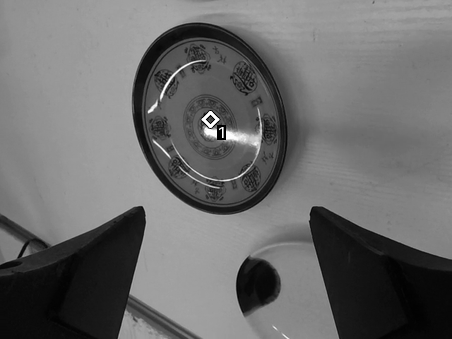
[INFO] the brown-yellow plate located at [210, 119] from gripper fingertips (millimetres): 106
